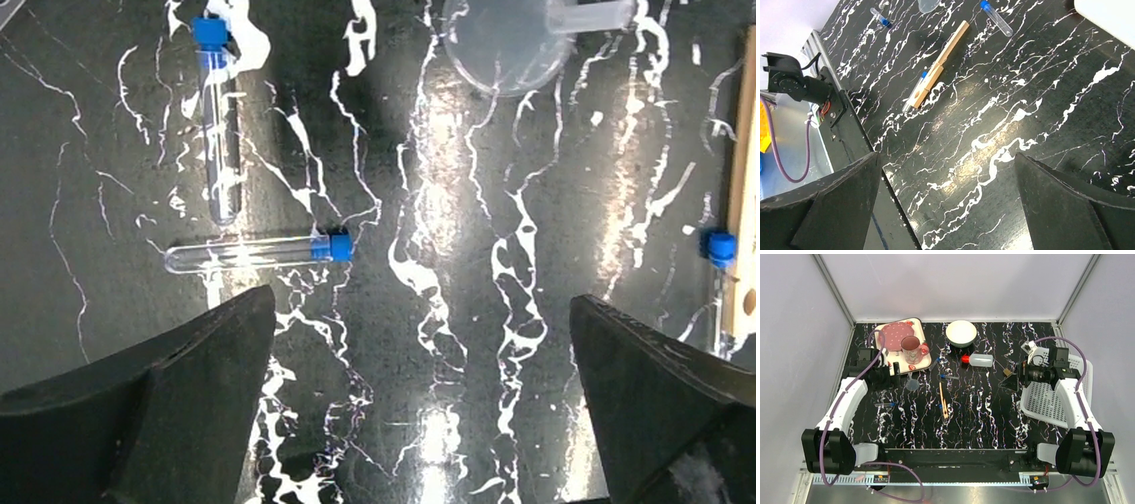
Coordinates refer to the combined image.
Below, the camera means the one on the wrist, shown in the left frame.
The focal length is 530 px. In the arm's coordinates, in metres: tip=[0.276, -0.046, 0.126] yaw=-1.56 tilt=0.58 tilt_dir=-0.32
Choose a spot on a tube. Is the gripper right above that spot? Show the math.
Tube: at (255, 253)
Where the gripper would land: (379, 201)
Gap right in the picture ~ -0.059 m
Gap up in the picture ~ -0.024 m
Picture right, in the arm's axes = (cos(yaw), sin(yaw)) = (cos(-1.56), sin(-1.56)) = (0.011, -1.000)
Picture up, in the arm's axes = (-sin(yaw), cos(yaw)) = (1.000, 0.011)
Move = gap right * picture right + gap up * picture up = -0.059 * (0.011, -1.000) + (-0.024) * (1.000, 0.011) = (-0.025, 0.059) m
Target = tip + move = (0.276, -0.046) + (-0.025, 0.059) = (0.251, 0.013) m
Length of the move = sqrt((-0.025)**2 + 0.059**2) = 0.064 m
Lined up (within 0.02 m)? 0.064 >= 0.02, so no
